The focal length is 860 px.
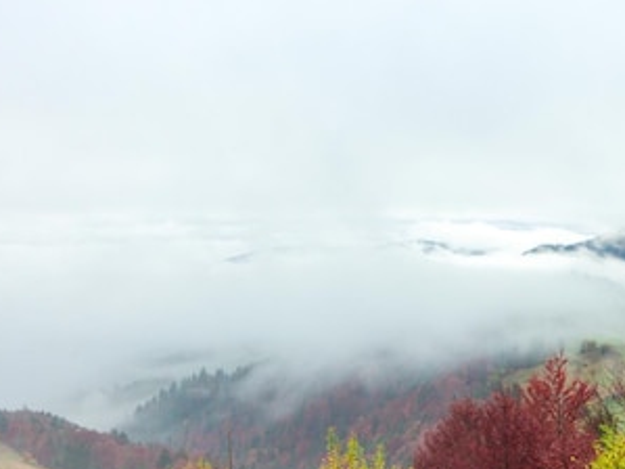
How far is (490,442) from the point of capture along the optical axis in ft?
178

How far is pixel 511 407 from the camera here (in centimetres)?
5362

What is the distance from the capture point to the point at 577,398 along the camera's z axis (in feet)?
187

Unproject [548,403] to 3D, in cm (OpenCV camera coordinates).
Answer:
(1584, 1125, 5708)

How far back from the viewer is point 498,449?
53744 millimetres

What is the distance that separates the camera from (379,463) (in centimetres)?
5120

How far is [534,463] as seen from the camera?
52.0m

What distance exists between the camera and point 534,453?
5225 centimetres

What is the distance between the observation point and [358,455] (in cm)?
5198

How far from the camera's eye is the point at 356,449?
165ft
